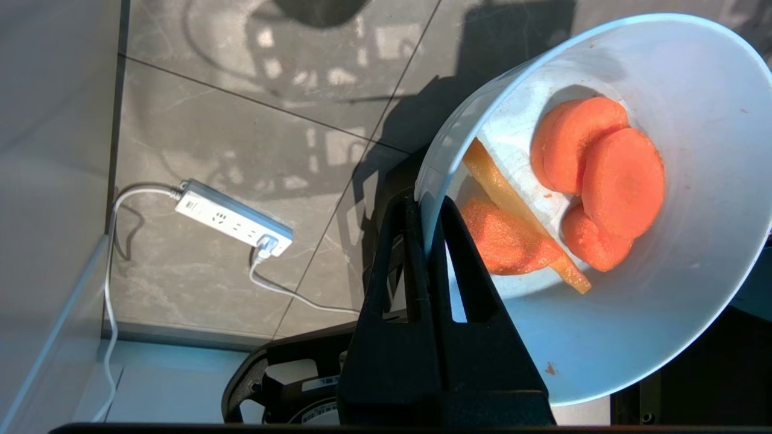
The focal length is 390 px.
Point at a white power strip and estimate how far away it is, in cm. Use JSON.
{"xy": [205, 204], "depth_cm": 66.0}
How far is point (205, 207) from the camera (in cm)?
66.5
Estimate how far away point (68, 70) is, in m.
0.33
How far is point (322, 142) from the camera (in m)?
0.65
